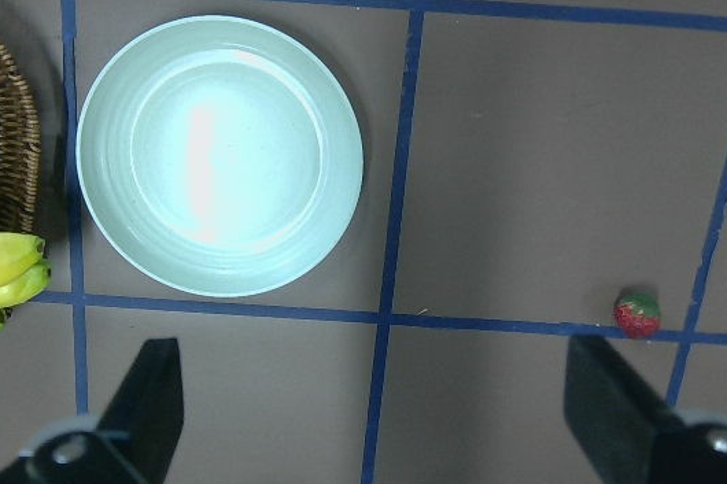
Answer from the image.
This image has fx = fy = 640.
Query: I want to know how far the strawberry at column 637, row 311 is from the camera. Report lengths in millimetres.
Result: It's 470 mm away.
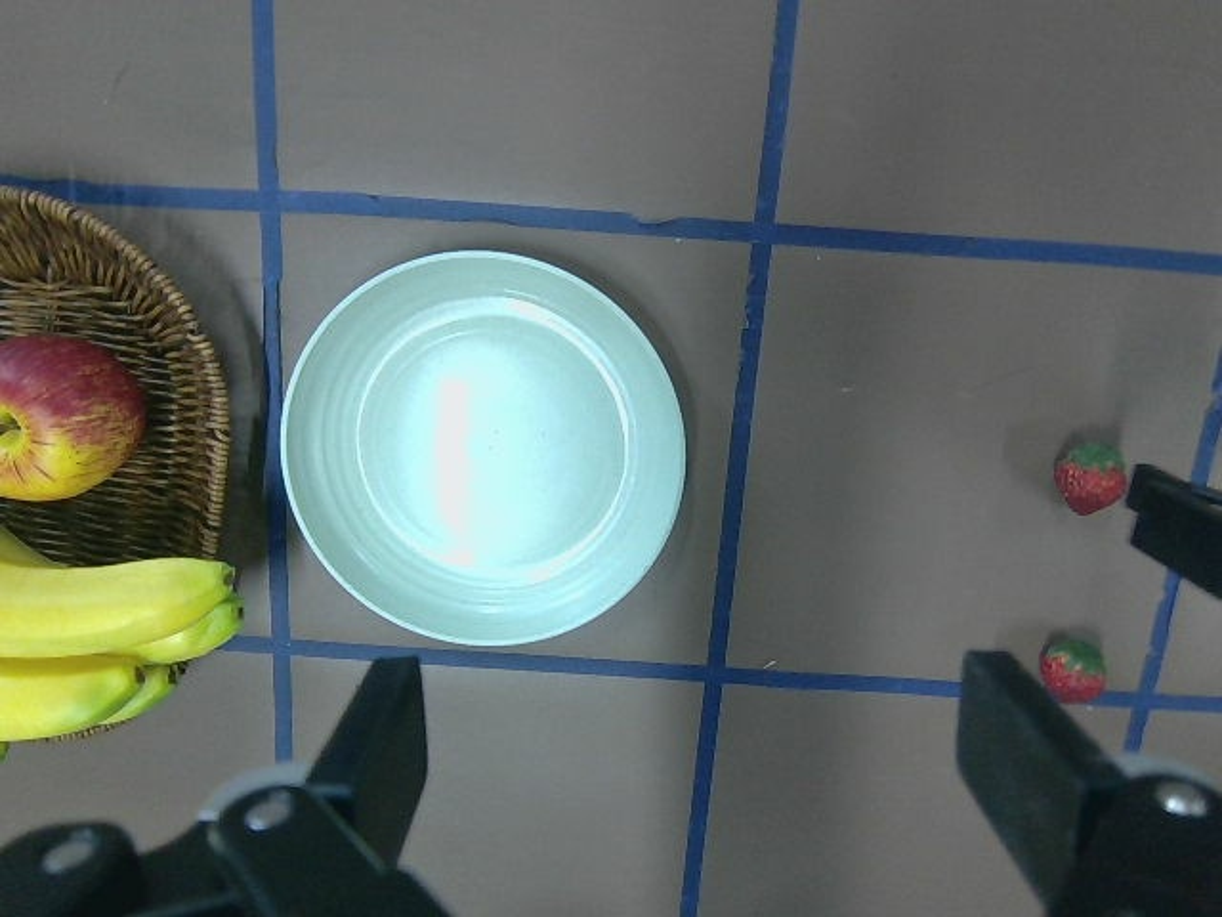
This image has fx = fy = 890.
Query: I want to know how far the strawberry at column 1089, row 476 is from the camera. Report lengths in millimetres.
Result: It's 434 mm away.
